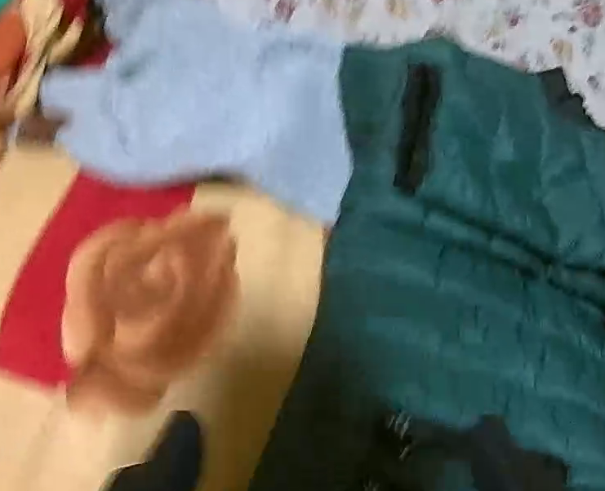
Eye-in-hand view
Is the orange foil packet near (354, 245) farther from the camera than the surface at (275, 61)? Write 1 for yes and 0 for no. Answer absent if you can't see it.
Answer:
absent
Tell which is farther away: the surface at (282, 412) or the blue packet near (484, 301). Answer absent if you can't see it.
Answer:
absent
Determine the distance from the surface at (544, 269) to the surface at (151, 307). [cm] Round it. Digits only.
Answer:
25
